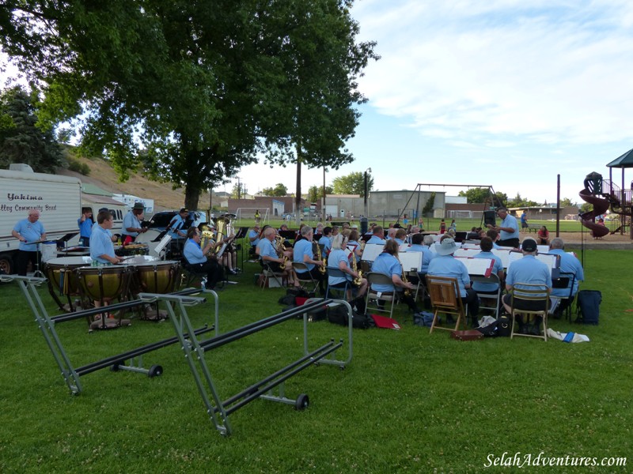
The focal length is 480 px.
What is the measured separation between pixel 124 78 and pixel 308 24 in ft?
23.7

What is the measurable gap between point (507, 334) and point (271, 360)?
3.47 meters

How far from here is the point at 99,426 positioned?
4.00 meters

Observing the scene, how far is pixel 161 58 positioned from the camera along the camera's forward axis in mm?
12328

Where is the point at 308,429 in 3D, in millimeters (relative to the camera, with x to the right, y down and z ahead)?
(-62, 1583, 3959)

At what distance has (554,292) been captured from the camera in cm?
766

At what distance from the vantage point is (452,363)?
18.5ft

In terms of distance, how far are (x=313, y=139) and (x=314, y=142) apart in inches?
6.7

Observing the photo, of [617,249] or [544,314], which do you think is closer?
[544,314]

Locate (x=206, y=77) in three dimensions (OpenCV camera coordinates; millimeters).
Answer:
(-3021, -4395, 13281)

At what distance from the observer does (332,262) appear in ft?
27.8

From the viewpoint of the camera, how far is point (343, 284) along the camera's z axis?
28.1 ft

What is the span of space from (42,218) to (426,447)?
1334cm

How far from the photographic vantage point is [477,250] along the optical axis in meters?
9.12

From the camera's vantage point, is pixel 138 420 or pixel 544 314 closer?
pixel 138 420

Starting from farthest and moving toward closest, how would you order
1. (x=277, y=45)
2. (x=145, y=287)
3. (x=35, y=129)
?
(x=35, y=129)
(x=277, y=45)
(x=145, y=287)

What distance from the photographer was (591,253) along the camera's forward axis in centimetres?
2005

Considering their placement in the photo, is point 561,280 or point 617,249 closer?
point 561,280

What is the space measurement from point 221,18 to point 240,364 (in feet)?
42.5

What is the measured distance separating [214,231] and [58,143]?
171 feet

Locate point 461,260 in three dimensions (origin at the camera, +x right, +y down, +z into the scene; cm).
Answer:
(242, 39, 802)

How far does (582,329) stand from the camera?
7.29m

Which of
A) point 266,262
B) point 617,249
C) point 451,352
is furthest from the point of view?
point 617,249
